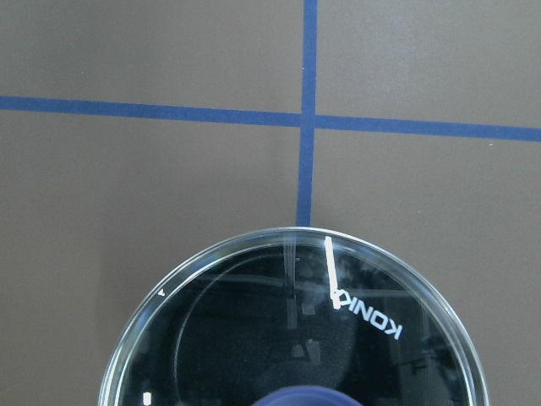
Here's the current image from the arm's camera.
(1) distance the spot at (177, 167) and the spot at (144, 51)
(a) 0.188 meters
(b) 0.090 meters
Solution: b
(2) The spot at (527, 101) — depth?
(a) 0.138 meters
(b) 0.066 meters
(c) 0.287 meters
Solution: c
(3) Distance of the spot at (518, 34) from camera < 0.1 meters?
(a) Yes
(b) No
Solution: b
(4) distance camera the spot at (295, 155)
(a) 0.280 meters
(b) 0.462 meters
Solution: a
(5) Range to the spot at (480, 63)?
(a) 0.578 meters
(b) 0.289 meters
Solution: b
(6) how far away is the spot at (144, 51) from the camera in this shot
(a) 0.523 meters
(b) 0.286 meters
Solution: b
